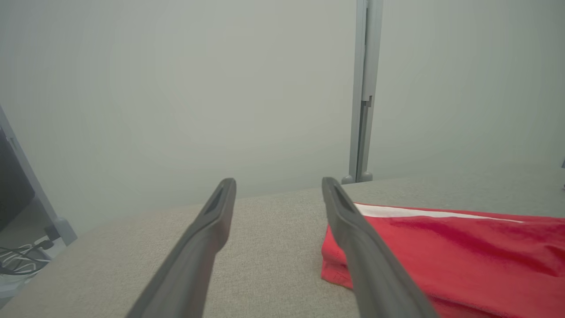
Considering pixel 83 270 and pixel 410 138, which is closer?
pixel 83 270

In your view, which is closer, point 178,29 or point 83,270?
point 83,270

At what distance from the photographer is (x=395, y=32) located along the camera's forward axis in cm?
59.4

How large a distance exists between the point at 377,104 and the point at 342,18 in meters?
0.266

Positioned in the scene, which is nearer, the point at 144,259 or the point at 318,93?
the point at 144,259

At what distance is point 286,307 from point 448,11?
81.4 cm

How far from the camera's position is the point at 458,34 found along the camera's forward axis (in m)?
0.608

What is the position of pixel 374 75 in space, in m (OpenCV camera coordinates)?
(0.274, -0.232, 0.632)

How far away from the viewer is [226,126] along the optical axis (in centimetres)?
59.8

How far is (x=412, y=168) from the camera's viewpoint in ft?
2.468

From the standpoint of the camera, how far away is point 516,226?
8.88 inches

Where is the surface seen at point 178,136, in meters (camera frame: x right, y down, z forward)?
(-0.275, -0.049, 0.582)

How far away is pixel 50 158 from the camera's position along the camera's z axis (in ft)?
1.728

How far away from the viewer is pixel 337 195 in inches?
3.58

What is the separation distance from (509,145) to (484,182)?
57.3 centimetres

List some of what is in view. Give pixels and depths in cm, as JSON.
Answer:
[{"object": "garment", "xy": [463, 247], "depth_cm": 23.3}]

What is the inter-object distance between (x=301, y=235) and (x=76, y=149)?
23.98 inches

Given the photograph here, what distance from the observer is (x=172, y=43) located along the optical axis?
0.508 m
